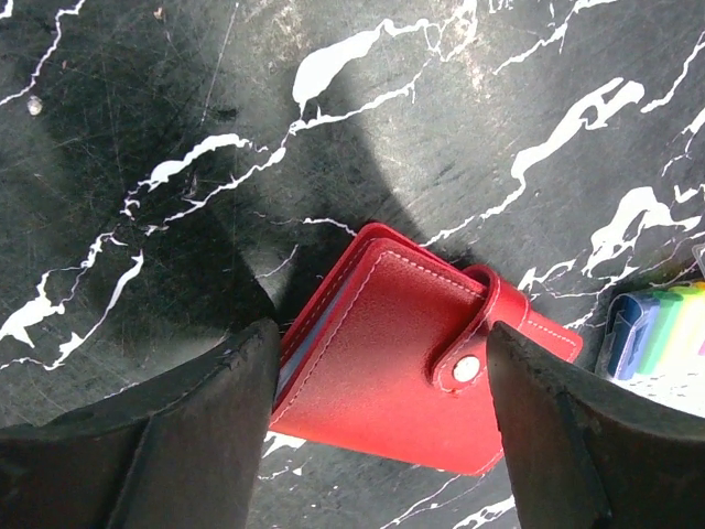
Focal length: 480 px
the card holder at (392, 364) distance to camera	5.7 in
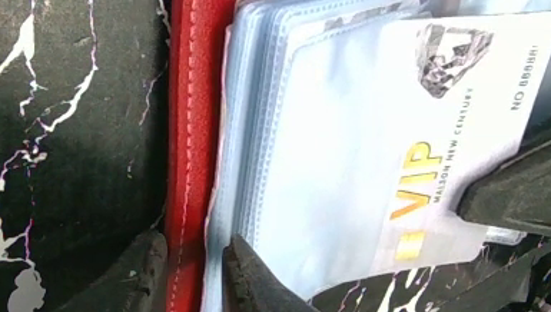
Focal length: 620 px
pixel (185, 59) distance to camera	4.9 in
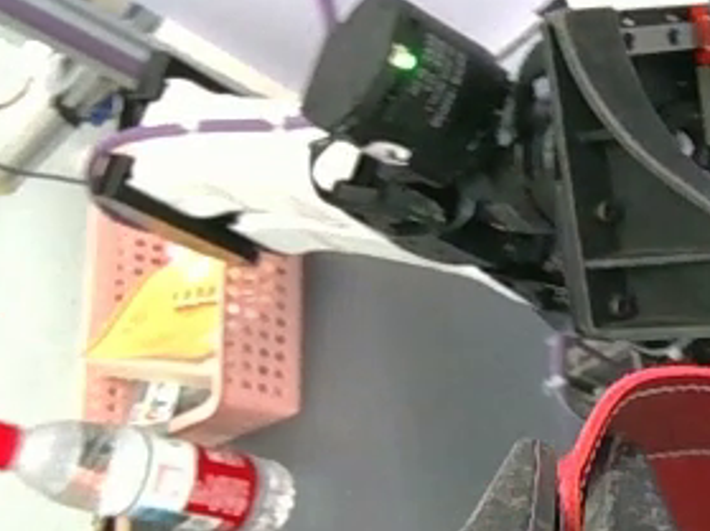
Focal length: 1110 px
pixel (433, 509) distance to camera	29.8 in
